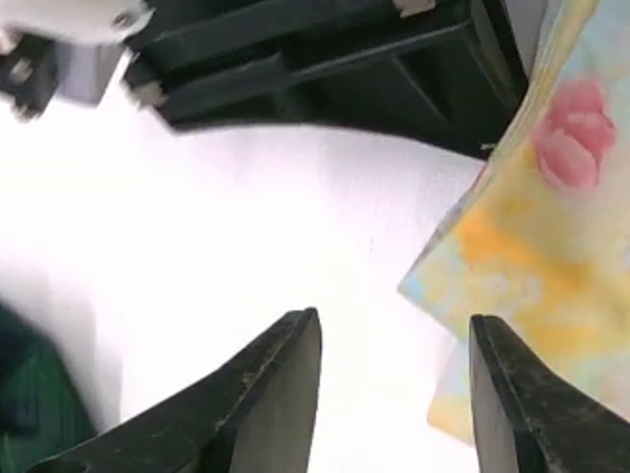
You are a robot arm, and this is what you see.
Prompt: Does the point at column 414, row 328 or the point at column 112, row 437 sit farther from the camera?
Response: The point at column 414, row 328

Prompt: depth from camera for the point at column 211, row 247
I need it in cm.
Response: Around 36.0 cm

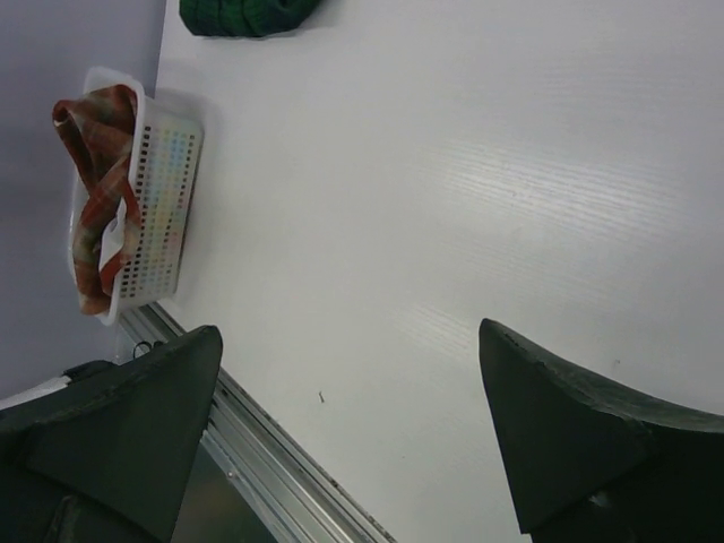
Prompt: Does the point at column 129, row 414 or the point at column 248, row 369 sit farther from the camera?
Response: The point at column 248, row 369

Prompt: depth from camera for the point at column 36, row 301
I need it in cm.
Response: Around 79.6 cm

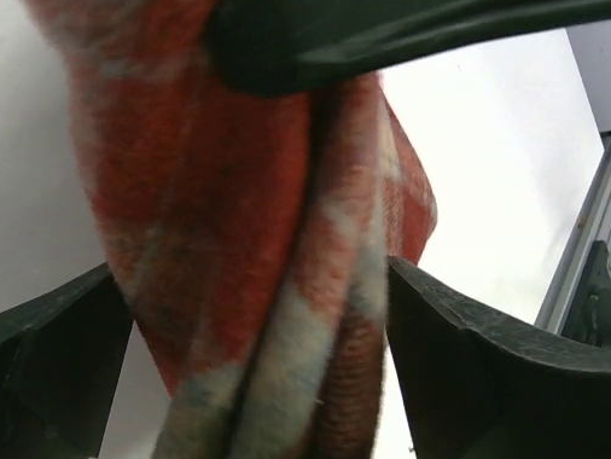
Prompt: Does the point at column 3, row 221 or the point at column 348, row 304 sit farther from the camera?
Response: The point at column 3, row 221

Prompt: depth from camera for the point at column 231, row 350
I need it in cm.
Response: Around 7.9 cm

